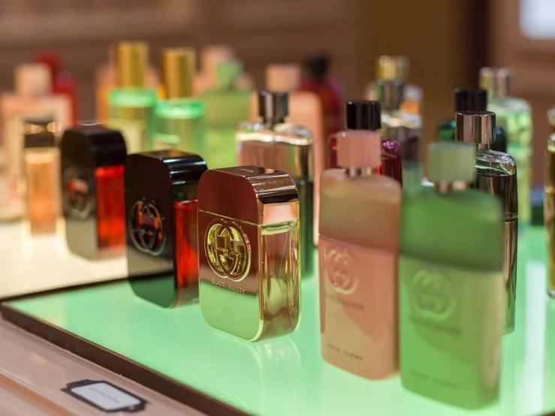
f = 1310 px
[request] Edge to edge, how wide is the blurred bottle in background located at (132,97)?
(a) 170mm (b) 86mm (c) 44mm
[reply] c
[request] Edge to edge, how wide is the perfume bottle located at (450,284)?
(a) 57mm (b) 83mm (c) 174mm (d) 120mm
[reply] a
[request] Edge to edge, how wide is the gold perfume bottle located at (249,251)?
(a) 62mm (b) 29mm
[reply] a
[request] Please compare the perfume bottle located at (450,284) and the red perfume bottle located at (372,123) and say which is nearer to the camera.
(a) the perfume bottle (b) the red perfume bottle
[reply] a
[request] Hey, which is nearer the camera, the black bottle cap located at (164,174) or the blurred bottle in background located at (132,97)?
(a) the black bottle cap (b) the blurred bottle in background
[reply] a
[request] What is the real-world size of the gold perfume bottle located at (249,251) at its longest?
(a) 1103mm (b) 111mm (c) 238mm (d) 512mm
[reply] b
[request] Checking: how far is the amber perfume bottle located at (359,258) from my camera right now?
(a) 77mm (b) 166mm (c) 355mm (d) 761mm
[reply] d
